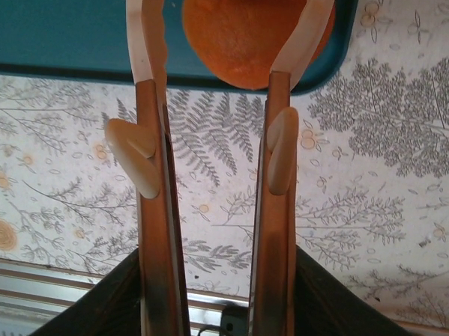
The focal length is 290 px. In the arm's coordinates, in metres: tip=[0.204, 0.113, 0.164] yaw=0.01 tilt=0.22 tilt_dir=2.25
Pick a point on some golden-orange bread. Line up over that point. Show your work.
Golden-orange bread: at (237, 21)
Where the gripper would land: (240, 146)
Error right in the image ≈ 0.001 m
Error up in the image ≈ 0.088 m
Image right, in the arm's axes = (cos(yaw), sin(yaw)) = (cos(0.01), sin(0.01)) = (1.000, 0.010)
Image up, in the arm's axes = (-sin(yaw), cos(yaw)) = (-0.010, 1.000)
Move = error right × image right + error up × image up = 0.001 × (1.000, 0.010) + 0.088 × (-0.010, 1.000) = (0.000, 0.088) m
New position = tip + move = (0.204, 0.113) + (0.000, 0.088) = (0.204, 0.201) m
Length of the move = √(0.000² + 0.088²) = 0.088 m
Lined up already (within 0.02 m)? 0.088 ≥ 0.02, so no
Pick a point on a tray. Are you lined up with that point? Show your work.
Tray: at (56, 28)
Where the gripper would land: (240, 146)
Error right in the image ≈ -0.145 m
Error up in the image ≈ 0.096 m
Image right, in the arm's axes = (cos(yaw), sin(yaw)) = (cos(0.01), sin(0.01)) = (1.000, 0.010)
Image up, in the arm's axes = (-sin(yaw), cos(yaw)) = (-0.010, 1.000)
Move = error right × image right + error up × image up = -0.145 × (1.000, 0.010) + 0.096 × (-0.010, 1.000) = (-0.146, 0.095) m
New position = tip + move = (0.204, 0.113) + (-0.146, 0.095) = (0.058, 0.208) m
Length of the move = √((-0.146)² + 0.095²) = 0.174 m
Lined up (within 0.02 m)? 0.174 ≥ 0.02, so no
